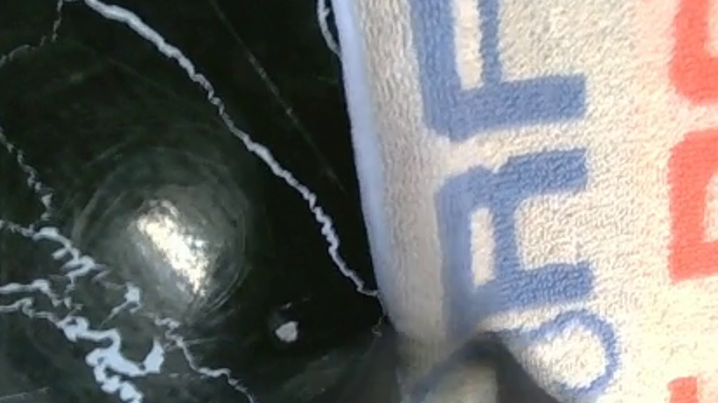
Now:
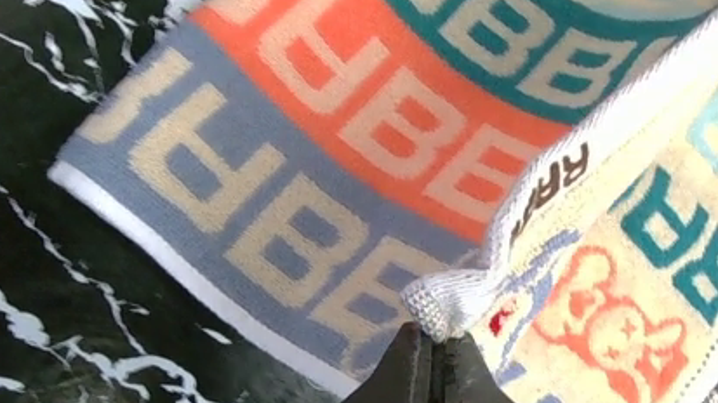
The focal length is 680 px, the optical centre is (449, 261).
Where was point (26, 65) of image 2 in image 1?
out of view
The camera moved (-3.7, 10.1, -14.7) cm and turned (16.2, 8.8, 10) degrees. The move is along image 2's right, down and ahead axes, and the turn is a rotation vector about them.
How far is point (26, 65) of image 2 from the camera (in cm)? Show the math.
Match in image 1: out of view, so can't triangulate
Depth ≈ 22.4 cm
